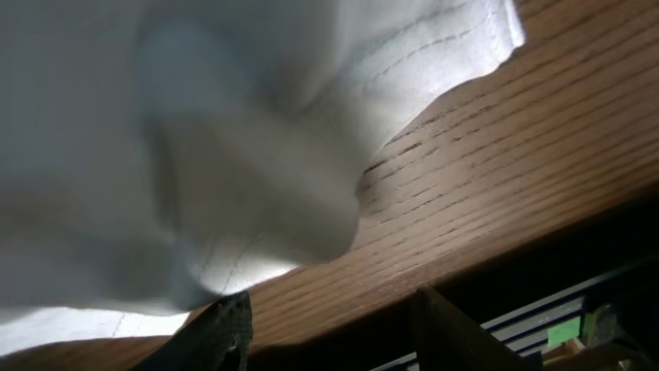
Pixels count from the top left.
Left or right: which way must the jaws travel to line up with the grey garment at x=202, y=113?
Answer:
left
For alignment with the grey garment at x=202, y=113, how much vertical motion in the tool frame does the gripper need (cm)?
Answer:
5.4 centimeters up
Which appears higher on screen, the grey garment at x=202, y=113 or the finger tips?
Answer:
the grey garment at x=202, y=113
